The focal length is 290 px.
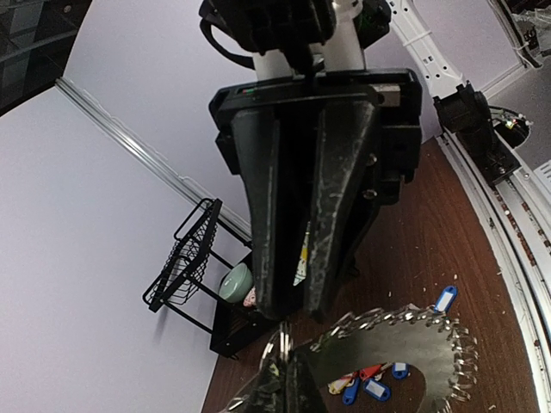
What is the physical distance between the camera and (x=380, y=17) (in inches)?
7.24

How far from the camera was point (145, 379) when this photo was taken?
559mm

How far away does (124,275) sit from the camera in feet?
2.170

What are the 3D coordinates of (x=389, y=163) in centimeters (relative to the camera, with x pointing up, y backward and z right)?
(2.5, -13.4, 5.2)

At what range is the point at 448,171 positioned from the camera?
51.3cm

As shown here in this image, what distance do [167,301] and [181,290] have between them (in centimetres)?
8.0

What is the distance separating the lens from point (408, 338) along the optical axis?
0.117 m

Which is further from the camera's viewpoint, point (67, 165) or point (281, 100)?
point (67, 165)

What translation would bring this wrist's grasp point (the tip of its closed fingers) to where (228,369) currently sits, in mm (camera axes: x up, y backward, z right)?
(-332, -548, -138)

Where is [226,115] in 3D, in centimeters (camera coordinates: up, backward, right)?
(4.3, -12.0, -2.5)

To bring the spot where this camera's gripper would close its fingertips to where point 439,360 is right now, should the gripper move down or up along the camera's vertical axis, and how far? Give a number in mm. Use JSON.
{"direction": "down", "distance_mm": 20}

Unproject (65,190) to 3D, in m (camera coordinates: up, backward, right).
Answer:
(0.066, -0.634, -0.598)

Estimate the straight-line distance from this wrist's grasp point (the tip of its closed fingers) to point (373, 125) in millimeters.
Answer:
90

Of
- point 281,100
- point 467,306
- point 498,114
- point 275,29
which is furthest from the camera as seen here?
point 498,114

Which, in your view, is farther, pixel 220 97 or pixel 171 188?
pixel 171 188

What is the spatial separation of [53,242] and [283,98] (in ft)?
2.400

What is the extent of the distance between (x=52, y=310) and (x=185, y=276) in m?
0.352

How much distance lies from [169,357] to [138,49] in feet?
2.728

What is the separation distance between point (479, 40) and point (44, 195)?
3.761 feet

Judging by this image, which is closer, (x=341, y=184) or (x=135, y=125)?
(x=341, y=184)

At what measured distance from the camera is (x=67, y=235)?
1.945 ft

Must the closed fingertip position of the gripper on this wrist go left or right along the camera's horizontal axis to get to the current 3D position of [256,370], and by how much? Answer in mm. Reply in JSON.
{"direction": "left", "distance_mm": 59}

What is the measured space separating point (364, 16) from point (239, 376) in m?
0.684

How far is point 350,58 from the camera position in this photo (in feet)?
0.375

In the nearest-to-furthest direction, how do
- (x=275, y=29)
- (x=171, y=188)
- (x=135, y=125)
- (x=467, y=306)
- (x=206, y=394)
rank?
(x=275, y=29), (x=467, y=306), (x=206, y=394), (x=135, y=125), (x=171, y=188)

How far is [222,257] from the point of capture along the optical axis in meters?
0.891

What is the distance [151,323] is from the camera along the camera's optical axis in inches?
25.57
